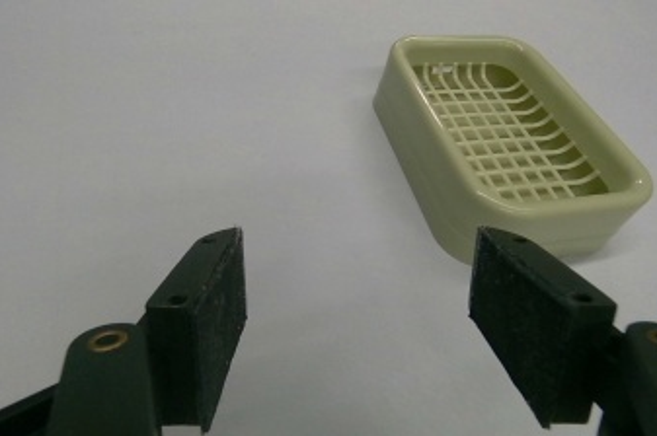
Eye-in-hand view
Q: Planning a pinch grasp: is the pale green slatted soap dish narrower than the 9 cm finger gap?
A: no
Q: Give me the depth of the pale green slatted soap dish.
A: 19.6 cm
